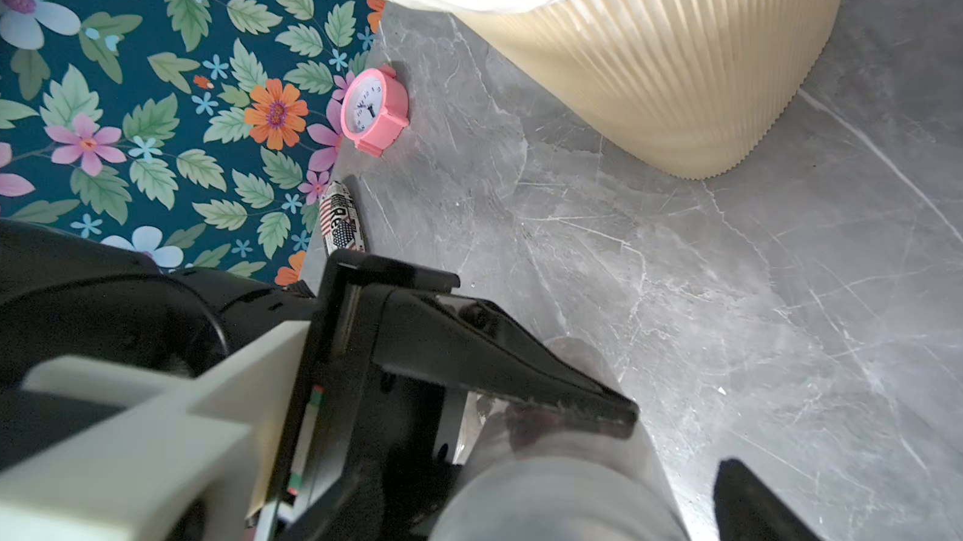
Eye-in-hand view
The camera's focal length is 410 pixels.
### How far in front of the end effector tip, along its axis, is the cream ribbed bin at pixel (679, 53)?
15 cm

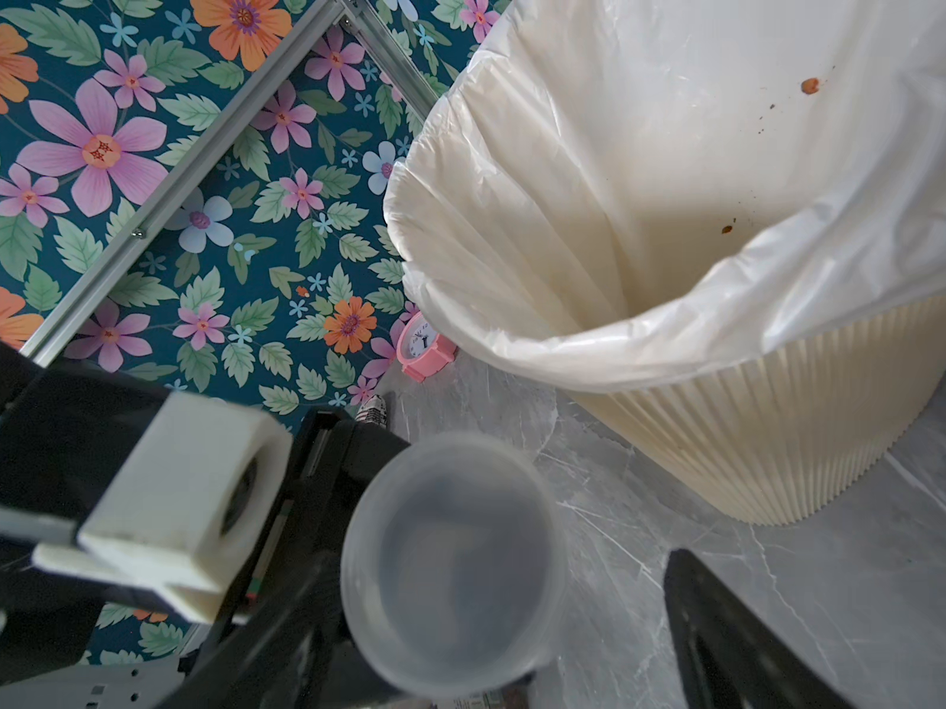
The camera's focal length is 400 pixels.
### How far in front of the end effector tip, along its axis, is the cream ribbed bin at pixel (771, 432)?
6 cm

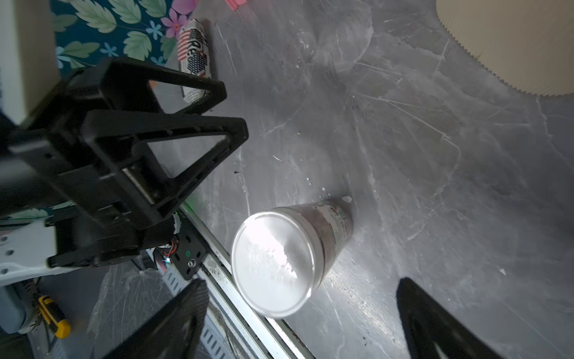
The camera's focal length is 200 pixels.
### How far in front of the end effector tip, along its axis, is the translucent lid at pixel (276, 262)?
3 cm

